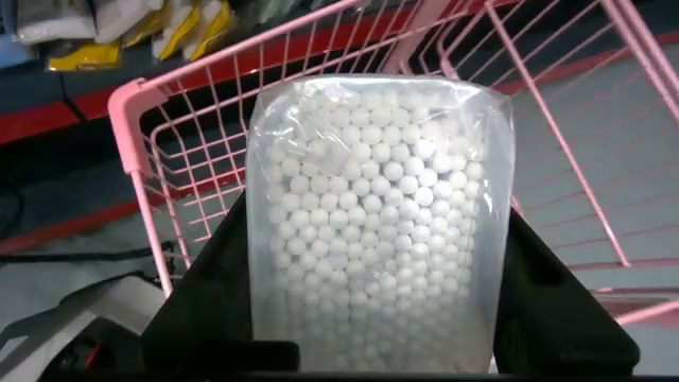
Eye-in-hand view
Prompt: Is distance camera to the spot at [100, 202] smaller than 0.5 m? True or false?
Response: False.

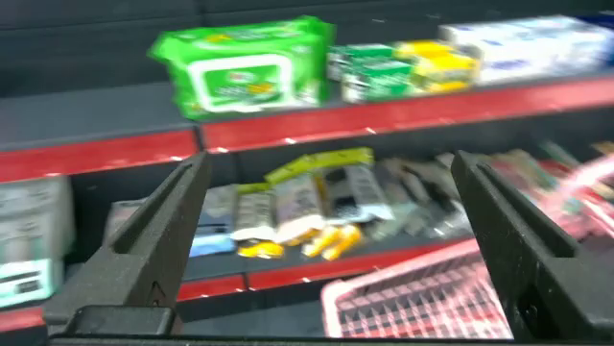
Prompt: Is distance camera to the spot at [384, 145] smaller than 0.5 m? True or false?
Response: False.

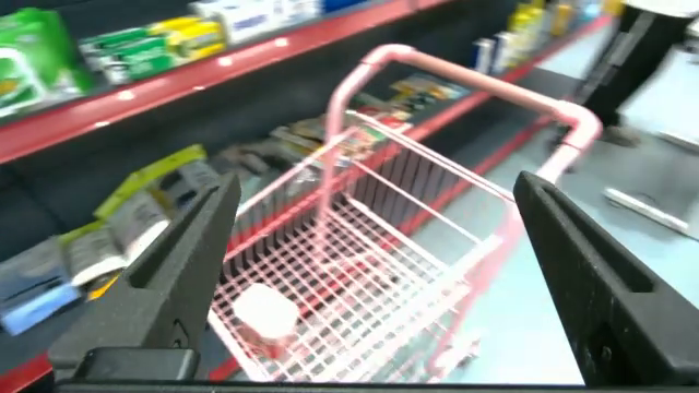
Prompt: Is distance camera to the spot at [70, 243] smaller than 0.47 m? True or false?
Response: False.

